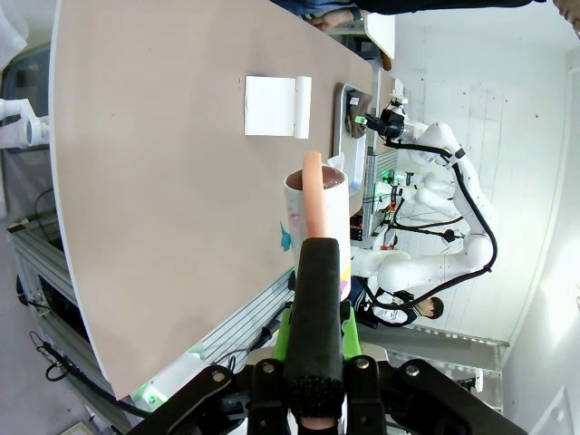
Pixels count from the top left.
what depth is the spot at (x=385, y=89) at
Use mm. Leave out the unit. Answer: 2150
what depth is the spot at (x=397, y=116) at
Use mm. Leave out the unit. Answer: 1010
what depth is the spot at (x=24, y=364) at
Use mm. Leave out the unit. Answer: 838
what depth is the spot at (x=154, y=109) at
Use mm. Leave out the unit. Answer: 370
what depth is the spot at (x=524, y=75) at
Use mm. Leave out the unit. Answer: 2725
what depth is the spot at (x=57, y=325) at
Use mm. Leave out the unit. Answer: 784
